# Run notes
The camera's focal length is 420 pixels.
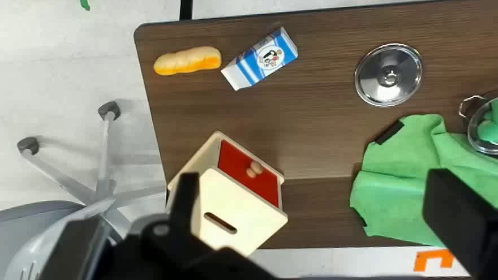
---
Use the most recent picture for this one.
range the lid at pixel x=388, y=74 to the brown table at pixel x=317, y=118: 12.3 cm
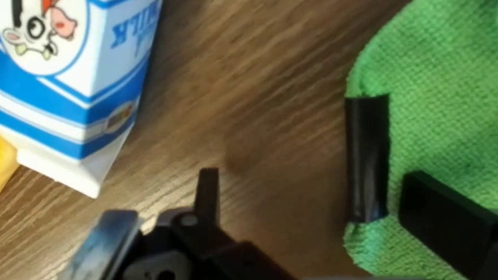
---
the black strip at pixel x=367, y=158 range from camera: 14.6 cm
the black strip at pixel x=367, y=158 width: 1.4 cm
